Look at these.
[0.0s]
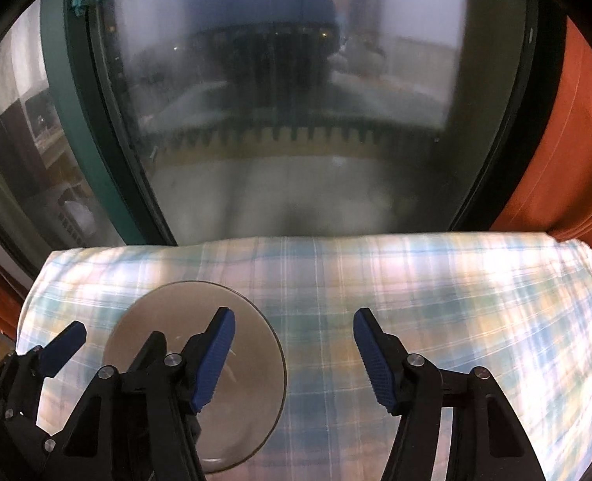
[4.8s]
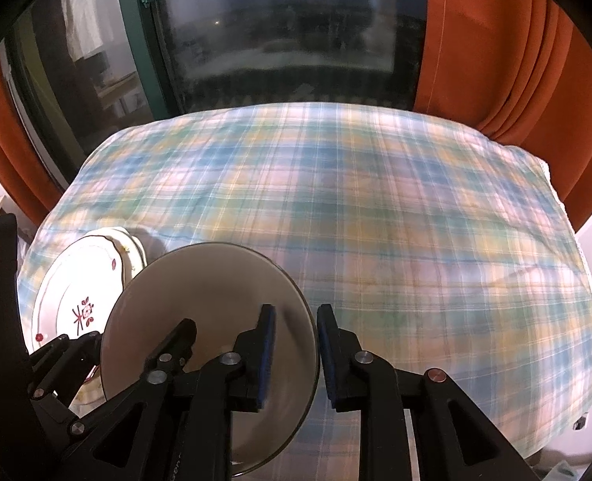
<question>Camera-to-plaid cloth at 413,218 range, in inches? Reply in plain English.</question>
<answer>The distance between the lens and the plaid cloth at 413,218 is 10.5 in.</answer>
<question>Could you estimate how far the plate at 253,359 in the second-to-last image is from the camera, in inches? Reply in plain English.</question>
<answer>The estimated depth of the plate at 253,359 in the second-to-last image from the camera is 5.2 in.</answer>
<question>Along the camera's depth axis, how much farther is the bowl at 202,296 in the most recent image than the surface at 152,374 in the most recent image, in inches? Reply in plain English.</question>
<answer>Taking the surface at 152,374 in the most recent image as the reference, the bowl at 202,296 in the most recent image is farther away by 3.0 in.</answer>
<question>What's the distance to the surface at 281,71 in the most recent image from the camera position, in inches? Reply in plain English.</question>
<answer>Seen from the camera, the surface at 281,71 in the most recent image lies at a depth of 21.0 in.</answer>
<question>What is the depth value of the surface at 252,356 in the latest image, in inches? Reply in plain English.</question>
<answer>The depth of the surface at 252,356 in the latest image is 3.1 in.</answer>
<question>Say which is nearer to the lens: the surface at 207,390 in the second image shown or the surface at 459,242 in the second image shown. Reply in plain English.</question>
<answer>When the surface at 207,390 in the second image shown and the surface at 459,242 in the second image shown are compared by distance to the camera, the closer is the surface at 207,390 in the second image shown.</answer>
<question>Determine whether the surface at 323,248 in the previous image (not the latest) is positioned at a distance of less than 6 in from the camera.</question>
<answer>No.</answer>
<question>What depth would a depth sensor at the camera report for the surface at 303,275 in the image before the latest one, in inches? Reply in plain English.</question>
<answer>The scene depth at the surface at 303,275 in the image before the latest one is 9.2 in.</answer>
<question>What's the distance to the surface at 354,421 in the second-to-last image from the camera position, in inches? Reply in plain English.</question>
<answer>The z-distance from the camera to the surface at 354,421 in the second-to-last image is 5.9 in.</answer>
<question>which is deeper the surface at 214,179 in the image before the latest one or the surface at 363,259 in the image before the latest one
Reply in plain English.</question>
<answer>Out of the surface at 214,179 in the image before the latest one and the surface at 363,259 in the image before the latest one, the one further from the camera is the surface at 214,179 in the image before the latest one.</answer>
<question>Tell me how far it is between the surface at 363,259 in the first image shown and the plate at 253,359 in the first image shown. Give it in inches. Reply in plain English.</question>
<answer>The 3D distance between the surface at 363,259 in the first image shown and the plate at 253,359 in the first image shown comes to 6.2 in.</answer>
